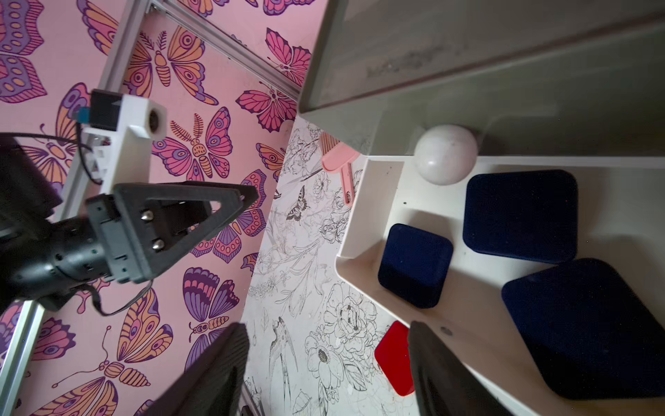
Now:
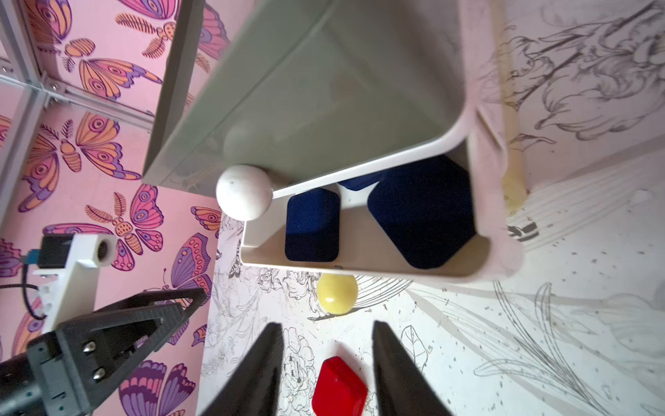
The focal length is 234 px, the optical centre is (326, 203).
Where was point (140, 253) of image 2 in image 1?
[210, 176]
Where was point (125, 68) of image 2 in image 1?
out of view
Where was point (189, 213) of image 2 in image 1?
[254, 148]
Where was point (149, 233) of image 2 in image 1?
[219, 159]
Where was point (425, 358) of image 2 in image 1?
hidden
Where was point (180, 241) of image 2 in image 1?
[243, 173]
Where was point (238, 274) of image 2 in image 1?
[298, 217]
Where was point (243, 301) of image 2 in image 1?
[301, 244]
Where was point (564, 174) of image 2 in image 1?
out of view
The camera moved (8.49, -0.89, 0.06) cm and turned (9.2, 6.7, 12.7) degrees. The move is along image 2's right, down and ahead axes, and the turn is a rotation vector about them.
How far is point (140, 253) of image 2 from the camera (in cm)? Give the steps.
In image 1: (210, 176)
Lens distortion: small
Without the rotation = (210, 176) rotated by (-9.2, -6.7, -12.7) degrees = (174, 244)
Shift in x = 174 − 140 = 34 px
Pixels from centre = 174 − 326 = -152 px
Depth = (focal length × move right − pixels from centre × move ahead) ÷ shift = (234 × 8.49 − (-152) × 0.06) ÷ 34 = (1986.66 − (-9.12)) ÷ 34 = 1995.78 ÷ 34 = 58.7 cm
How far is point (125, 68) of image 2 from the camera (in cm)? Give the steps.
In image 1: out of view, so can't triangulate
Estimated depth ≈ 47.3 cm
